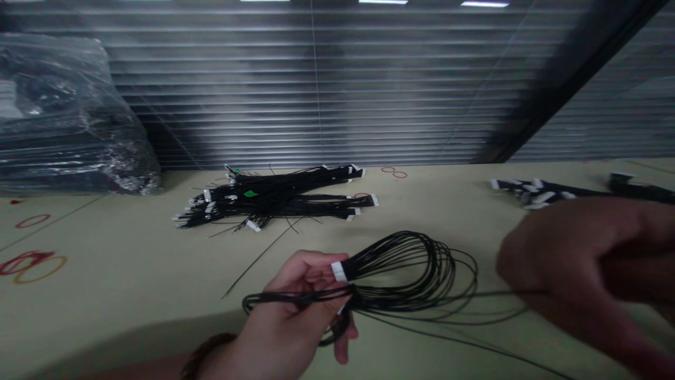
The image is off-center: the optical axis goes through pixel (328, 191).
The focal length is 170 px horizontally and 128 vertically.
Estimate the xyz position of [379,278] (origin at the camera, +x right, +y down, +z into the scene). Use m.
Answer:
(0.063, 0.144, 0.208)

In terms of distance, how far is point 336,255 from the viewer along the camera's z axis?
0.488ft

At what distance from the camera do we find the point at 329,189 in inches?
14.87

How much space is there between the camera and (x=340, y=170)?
1.328ft

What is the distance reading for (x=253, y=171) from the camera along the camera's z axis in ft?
1.524

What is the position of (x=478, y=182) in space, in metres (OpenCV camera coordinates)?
(0.363, -0.030, 0.406)

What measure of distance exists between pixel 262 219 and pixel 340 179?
212 millimetres

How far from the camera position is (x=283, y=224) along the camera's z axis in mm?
280

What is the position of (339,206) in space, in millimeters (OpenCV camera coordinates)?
(21, 37, 317)

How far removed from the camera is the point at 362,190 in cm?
38.1

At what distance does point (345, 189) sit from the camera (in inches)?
15.13

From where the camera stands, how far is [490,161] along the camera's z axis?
50.7 centimetres

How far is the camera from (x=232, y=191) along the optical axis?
354 mm
